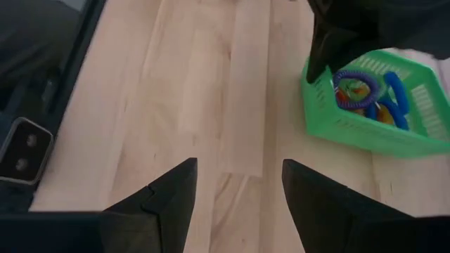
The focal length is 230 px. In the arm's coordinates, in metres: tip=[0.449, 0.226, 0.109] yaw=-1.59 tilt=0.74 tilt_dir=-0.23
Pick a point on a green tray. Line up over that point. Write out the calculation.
Green tray: at (335, 124)
Where the gripper would land: (211, 189)
Gap right in the picture ~ 0.113 m
Gap up in the picture ~ 0.059 m
Picture right, in the arm's axes = (cos(yaw), sin(yaw)) = (cos(-1.59), sin(-1.59)) = (-0.019, -1.000)
Picture up, in the arm's axes = (-sin(yaw), cos(yaw)) = (1.000, -0.019)
Move = gap right * picture right + gap up * picture up = 0.113 * (-0.019, -1.000) + 0.059 * (1.000, -0.019) = (0.057, -0.114) m
New position = tip + move = (0.449, 0.226) + (0.057, -0.114) = (0.506, 0.112) m
Length of the move = sqrt(0.057**2 + (-0.114)**2) = 0.127 m
Lined up before the move (within 0.02 m)? 0.127 >= 0.02, so no
